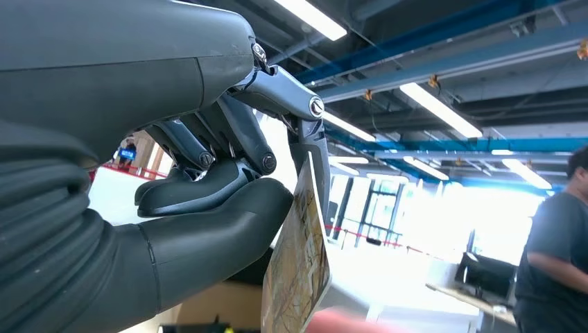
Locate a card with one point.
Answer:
[298,270]

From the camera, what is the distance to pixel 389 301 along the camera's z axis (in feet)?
1.113
